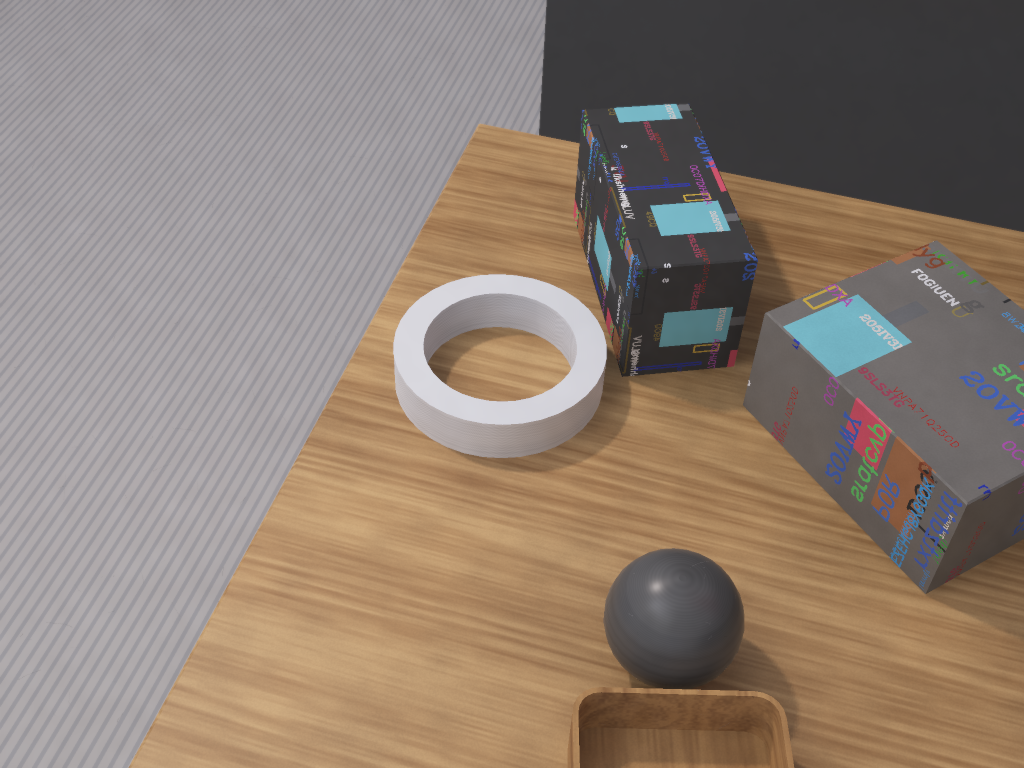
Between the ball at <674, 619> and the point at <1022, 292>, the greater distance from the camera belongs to the point at <1022, 292>.
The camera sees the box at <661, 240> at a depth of 61.1 cm.
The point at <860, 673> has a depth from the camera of 53.5 cm.
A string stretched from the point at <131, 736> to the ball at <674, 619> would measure 100.8 cm.
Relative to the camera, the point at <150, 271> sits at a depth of 184.3 cm.
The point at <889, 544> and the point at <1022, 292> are 21.3 cm apart.
